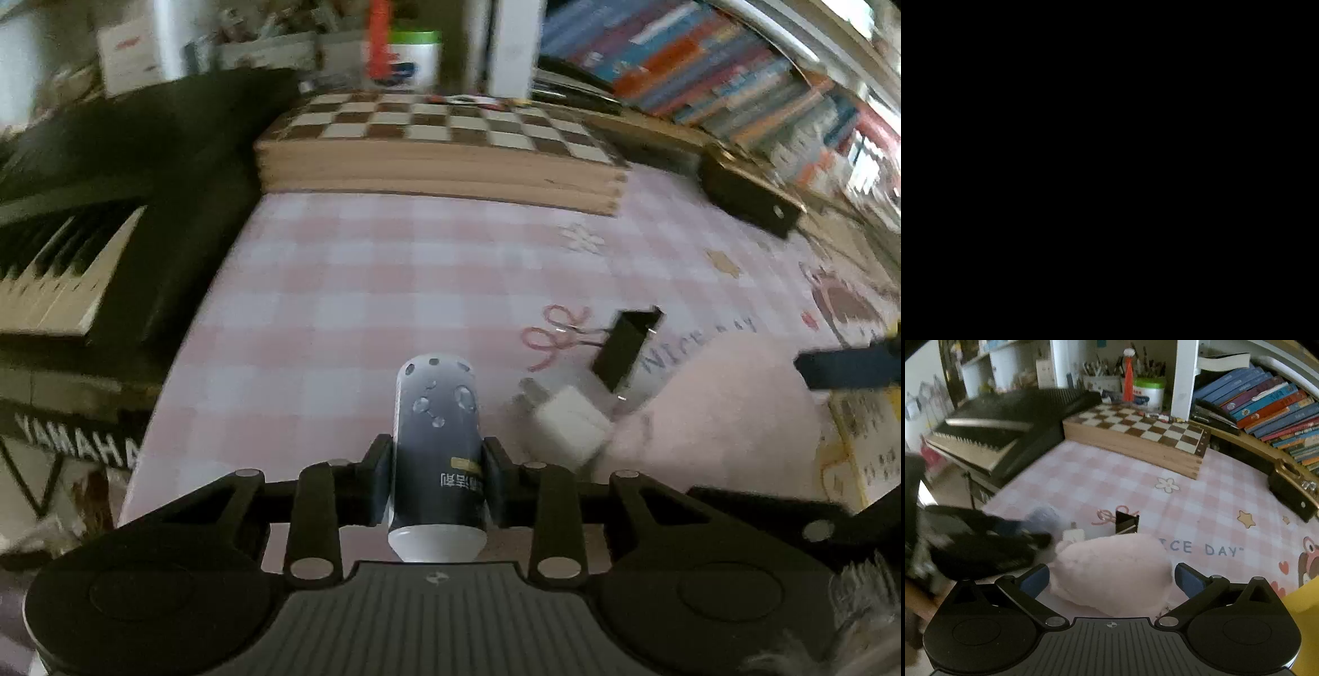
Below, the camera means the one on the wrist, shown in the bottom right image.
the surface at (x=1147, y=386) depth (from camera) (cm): 42
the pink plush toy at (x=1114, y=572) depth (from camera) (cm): 14
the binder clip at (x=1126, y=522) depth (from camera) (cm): 21
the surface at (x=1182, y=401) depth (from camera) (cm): 35
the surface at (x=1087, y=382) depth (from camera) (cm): 55
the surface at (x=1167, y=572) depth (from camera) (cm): 14
